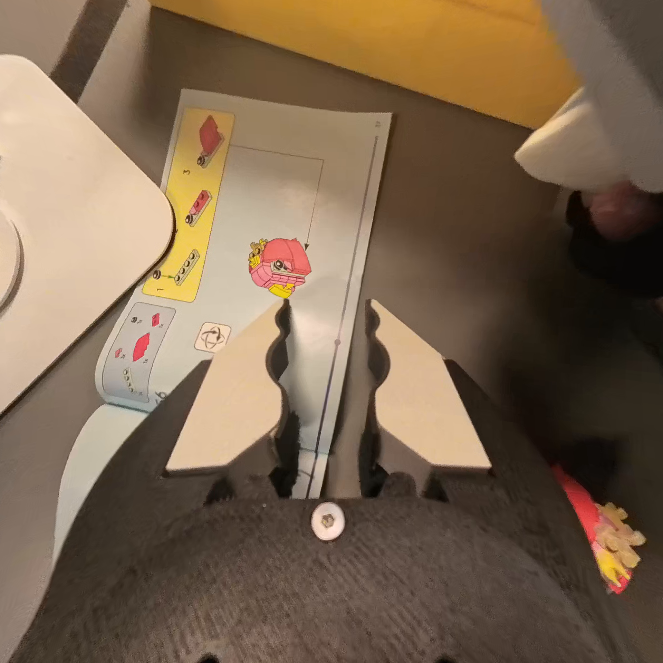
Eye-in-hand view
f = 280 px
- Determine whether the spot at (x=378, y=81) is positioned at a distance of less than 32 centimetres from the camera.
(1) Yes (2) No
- (1) Yes
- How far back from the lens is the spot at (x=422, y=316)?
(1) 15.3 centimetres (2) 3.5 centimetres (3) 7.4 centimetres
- (1) 15.3 centimetres
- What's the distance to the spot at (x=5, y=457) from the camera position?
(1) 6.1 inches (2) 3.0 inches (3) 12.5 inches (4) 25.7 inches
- (1) 6.1 inches
